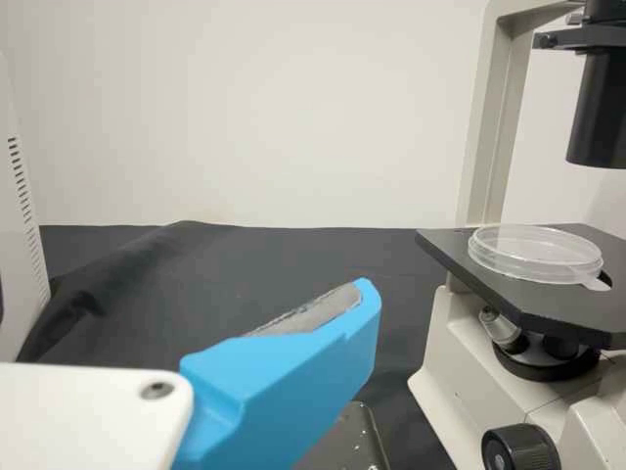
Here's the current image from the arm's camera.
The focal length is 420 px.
1. how far pixel column 477, row 143 from pixel column 16, row 171
In m, please. A rough figure will do.
0.51 m
2. Which one is more in the foreground, pixel column 317, row 269 or pixel column 471, row 155?
pixel column 471, row 155
3. Say how far pixel column 246, row 100 is from pixel column 423, row 192. In m, please. A rough figure will do.
0.43 m
4. What's the extra depth of pixel column 147, row 322 beyond pixel column 477, row 143 (m)? A rough figure will do.
0.15 m
5. Now find how far pixel column 147, row 322 is from pixel column 471, row 155. In m, please. A rough figure will do.
0.45 m
6. Can you tell how far pixel column 246, row 100 is from the camera (m)? A rough figure will do.
0.90 m
7. depth of pixel column 16, row 171
In m, please. A rough figure will do.
0.50 m
